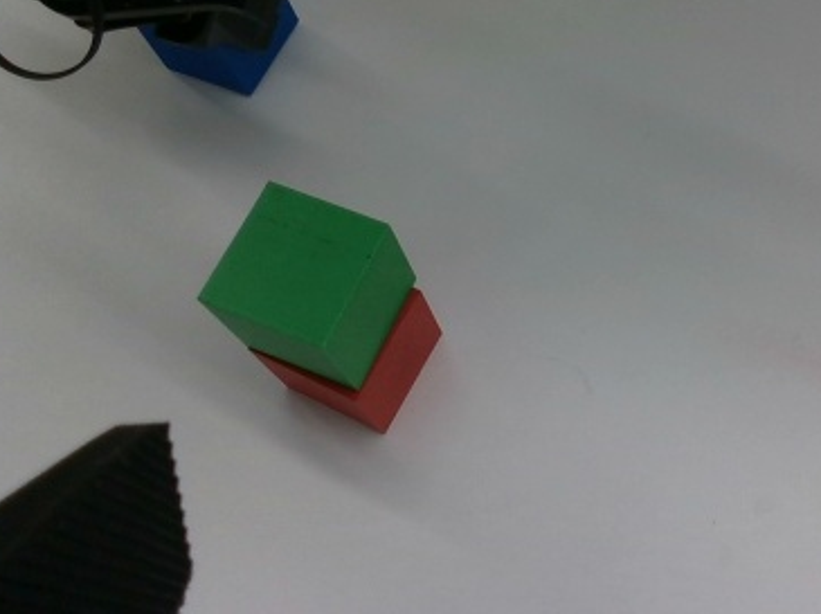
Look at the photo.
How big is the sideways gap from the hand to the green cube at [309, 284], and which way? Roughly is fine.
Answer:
left 8 centimeters
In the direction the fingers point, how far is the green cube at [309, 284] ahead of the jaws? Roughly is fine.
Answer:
~21 centimeters
